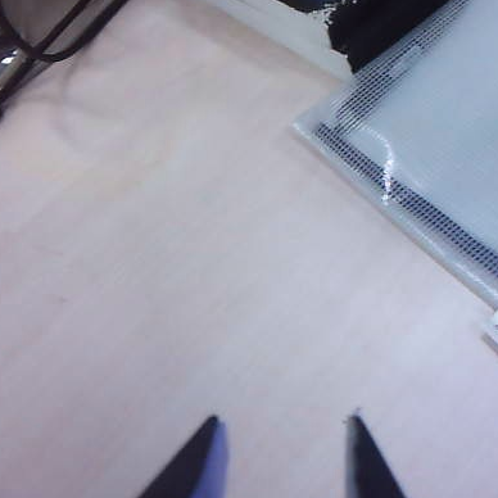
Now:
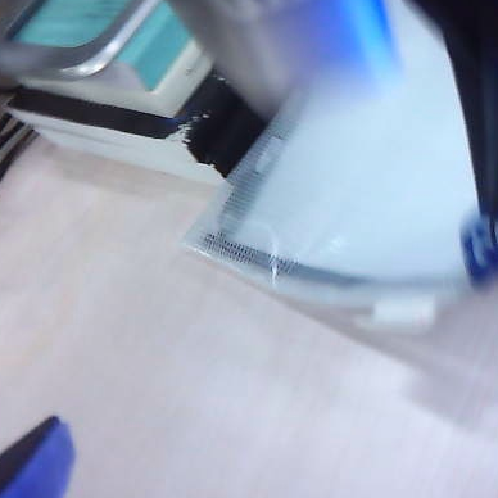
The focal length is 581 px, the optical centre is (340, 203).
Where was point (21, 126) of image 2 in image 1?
out of view
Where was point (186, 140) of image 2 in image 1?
[329, 21]
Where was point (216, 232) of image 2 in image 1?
[330, 126]
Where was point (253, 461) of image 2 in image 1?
[320, 355]
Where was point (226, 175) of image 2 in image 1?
[356, 70]
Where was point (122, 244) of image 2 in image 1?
[231, 108]
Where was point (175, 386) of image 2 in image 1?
[257, 261]
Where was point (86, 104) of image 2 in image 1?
out of view
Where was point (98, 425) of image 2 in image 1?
[174, 273]
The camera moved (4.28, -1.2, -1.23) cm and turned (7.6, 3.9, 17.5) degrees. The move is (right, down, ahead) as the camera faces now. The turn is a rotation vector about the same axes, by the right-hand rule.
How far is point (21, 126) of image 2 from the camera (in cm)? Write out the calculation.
Match in image 1: out of view, so can't triangulate
Depth by eye ~ 52.2 cm
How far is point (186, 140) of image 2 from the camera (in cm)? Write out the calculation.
Match in image 1: (329, 21)
Lens distortion: small
Corrected for the turn = (329, 21) rotated by (-7.6, -3.9, -17.5) degrees = (249, 118)
Parallax in x = 249 - 186 = 63 px
Pixels from centre = 249 - 340 = -91 px
Depth = (focal length * move right - pixels from centre * move ahead) / parallax = (581 * 4.28 - (-91) * (-1.23)) / 63 = (2486.68 - 111.93) / 63 = 2374.75 / 63 = 37.7 cm
